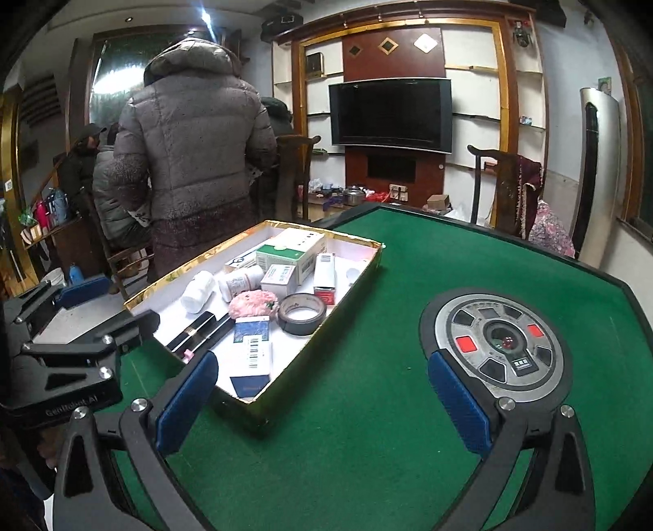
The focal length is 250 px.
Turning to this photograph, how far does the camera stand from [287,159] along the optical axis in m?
1.12

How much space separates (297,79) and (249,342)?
3.11 meters

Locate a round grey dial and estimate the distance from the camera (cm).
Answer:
(500, 343), 24.1 cm

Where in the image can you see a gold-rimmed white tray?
(347,304)

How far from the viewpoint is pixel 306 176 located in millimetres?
1327

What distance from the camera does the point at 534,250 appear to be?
0.47m

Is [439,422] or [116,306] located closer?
[439,422]

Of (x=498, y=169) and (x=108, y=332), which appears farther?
(x=498, y=169)

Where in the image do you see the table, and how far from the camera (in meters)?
(367, 449), 0.160 meters

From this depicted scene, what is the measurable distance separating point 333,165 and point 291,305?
266.9 centimetres

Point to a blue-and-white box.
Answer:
[251,351]

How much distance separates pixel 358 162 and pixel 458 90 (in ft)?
4.24

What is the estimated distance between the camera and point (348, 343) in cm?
26.7

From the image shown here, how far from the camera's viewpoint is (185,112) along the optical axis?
48.4cm

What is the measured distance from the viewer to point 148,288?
26.8cm

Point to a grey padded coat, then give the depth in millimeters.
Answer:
(192,143), 551 millimeters

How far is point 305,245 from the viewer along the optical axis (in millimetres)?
371

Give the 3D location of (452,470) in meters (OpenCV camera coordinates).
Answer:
(0.100, 0.148, 0.131)

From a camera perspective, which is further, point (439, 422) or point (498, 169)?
point (498, 169)

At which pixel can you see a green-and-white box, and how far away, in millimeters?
(292, 253), 350 millimeters

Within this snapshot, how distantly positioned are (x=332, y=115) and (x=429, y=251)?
2.39 m

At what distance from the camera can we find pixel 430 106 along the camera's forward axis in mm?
1632

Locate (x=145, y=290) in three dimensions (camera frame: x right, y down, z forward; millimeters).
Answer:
(-224, 18, 265)
